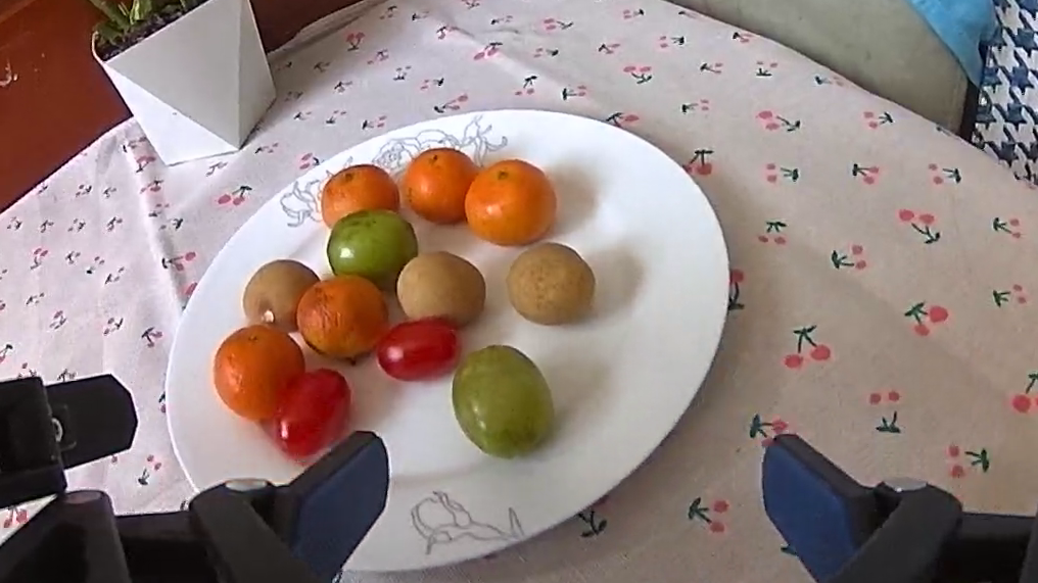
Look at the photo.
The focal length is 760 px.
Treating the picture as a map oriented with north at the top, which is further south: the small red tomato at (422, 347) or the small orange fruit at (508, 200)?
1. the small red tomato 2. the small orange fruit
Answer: 1
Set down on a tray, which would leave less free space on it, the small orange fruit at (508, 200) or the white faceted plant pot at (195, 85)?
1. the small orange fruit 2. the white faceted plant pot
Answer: 2
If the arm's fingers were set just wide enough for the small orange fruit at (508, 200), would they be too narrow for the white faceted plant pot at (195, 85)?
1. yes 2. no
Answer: 1
